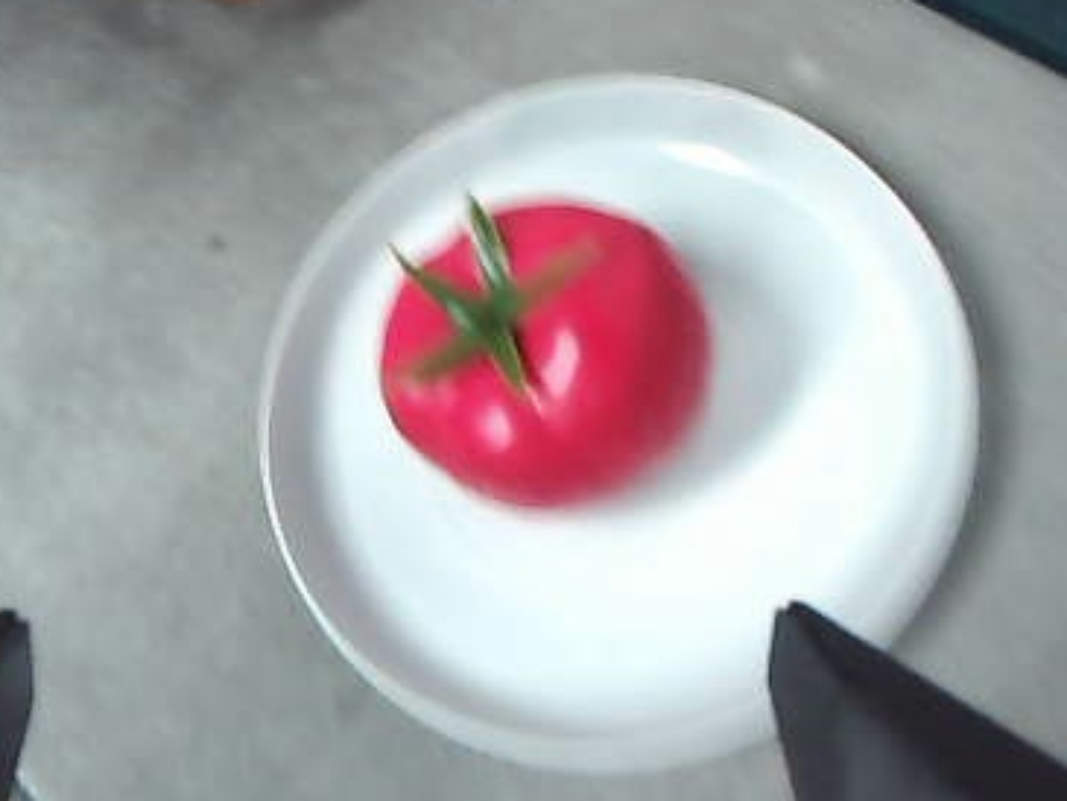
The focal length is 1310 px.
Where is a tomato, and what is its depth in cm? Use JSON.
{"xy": [548, 334], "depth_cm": 29.6}
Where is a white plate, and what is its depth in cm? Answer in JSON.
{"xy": [594, 635], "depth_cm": 33.2}
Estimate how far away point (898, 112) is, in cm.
36.2
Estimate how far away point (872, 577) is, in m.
0.311
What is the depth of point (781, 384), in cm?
34.0
